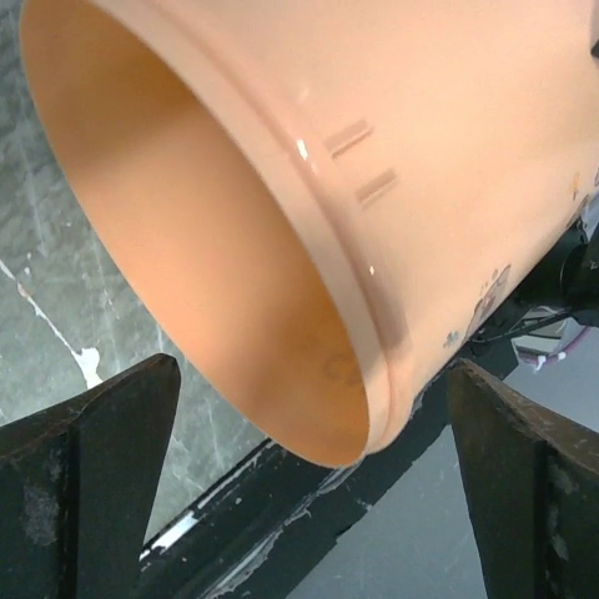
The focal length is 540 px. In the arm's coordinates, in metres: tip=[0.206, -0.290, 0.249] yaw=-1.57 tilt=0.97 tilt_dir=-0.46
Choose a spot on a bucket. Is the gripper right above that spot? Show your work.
Bucket: pixel (336, 159)
Spot straight below the gripper: (124, 310)
Error right in the picture ≈ 0.006 m
Error up in the picture ≈ 0.057 m
Picture right, in the arm's axes = (cos(yaw), sin(yaw)) = (cos(-1.57), sin(-1.57)) = (0.001, -1.000)
Picture up, in the arm's axes = (-sin(yaw), cos(yaw)) = (1.000, 0.001)
Move = error right * picture right + error up * picture up = 0.006 * (0.001, -1.000) + 0.057 * (1.000, 0.001) = (0.057, -0.006) m
New position = tip + move = (0.206, -0.290) + (0.057, -0.006) = (0.263, -0.296) m
Length of the move = sqrt(0.057^2 + (-0.006)^2) = 0.057 m
Lined up (within 0.02 m)? 0.057 >= 0.02, so no
